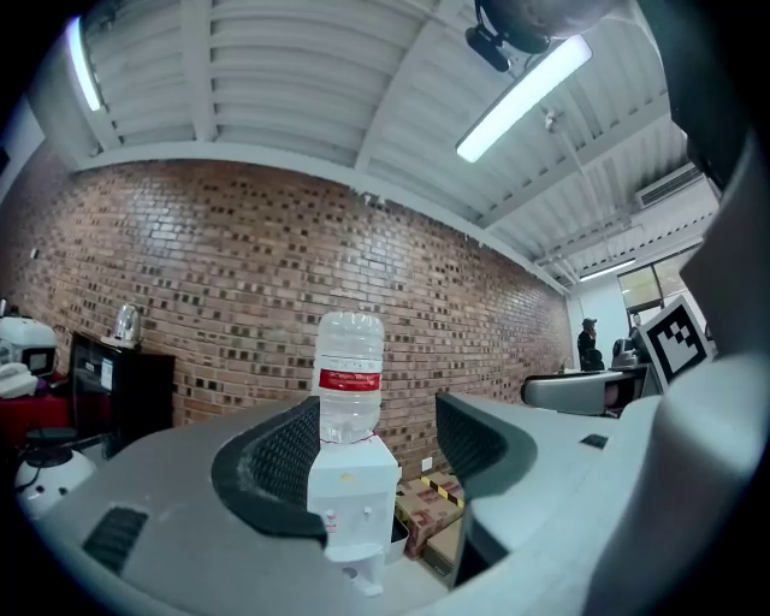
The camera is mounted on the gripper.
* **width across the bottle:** 20 cm.
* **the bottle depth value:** 55 cm.
